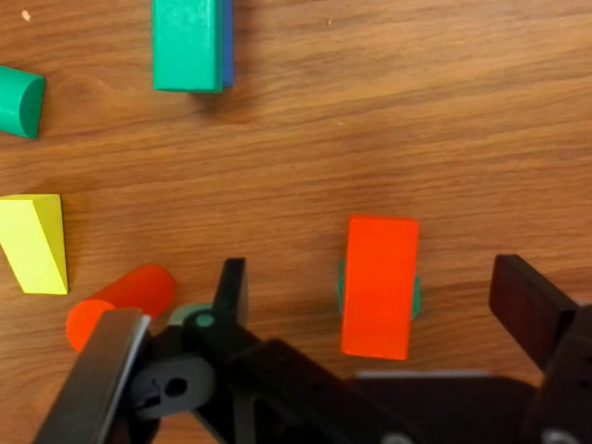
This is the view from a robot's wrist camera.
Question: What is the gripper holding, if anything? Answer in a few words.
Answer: Nothing

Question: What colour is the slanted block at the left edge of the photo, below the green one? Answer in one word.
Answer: Yellow

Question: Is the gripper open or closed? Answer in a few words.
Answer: It is open

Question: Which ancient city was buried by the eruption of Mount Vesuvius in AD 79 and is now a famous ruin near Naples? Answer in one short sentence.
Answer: The city was Pompeii.

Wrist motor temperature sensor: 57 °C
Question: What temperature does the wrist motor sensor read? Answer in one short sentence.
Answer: The wrist motor sensor reads 57 °C.

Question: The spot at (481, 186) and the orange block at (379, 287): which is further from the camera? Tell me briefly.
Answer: The farther one is the spot at (481, 186).

